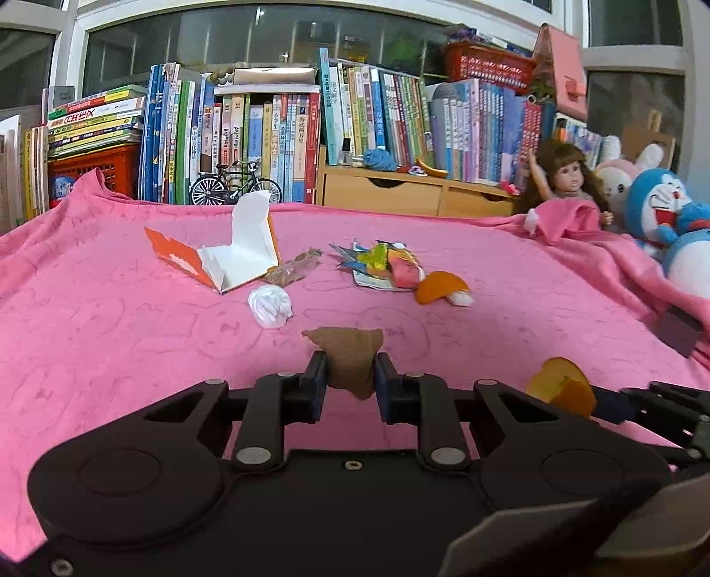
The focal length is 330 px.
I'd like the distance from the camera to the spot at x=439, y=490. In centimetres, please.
4.9

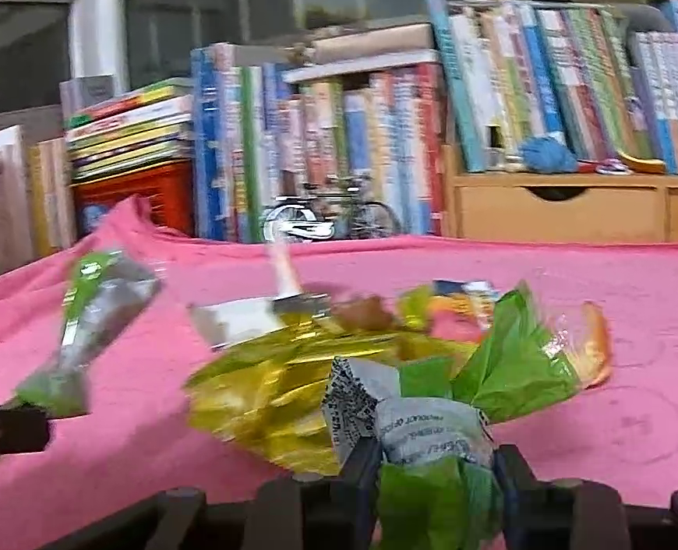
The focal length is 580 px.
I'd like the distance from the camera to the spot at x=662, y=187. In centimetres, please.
58.1

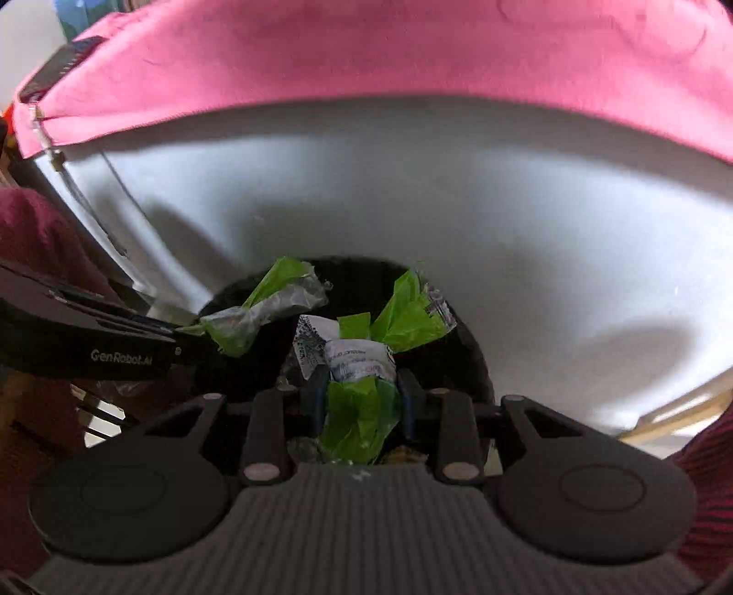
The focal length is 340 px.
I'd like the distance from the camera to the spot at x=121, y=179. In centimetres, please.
38.8

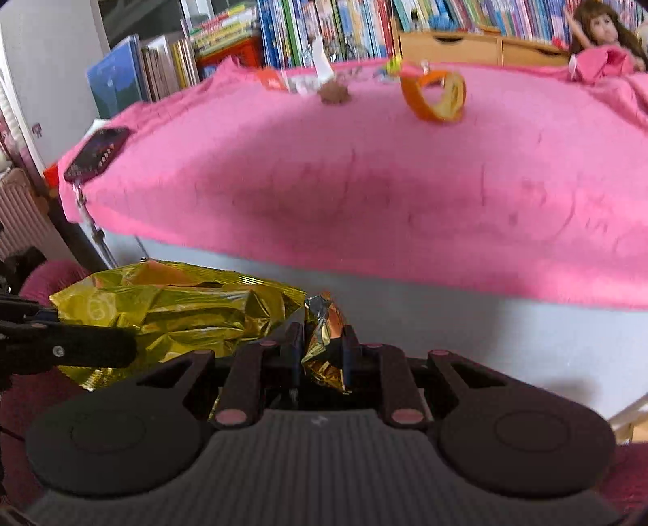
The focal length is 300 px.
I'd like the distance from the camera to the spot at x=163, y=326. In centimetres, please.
12.5

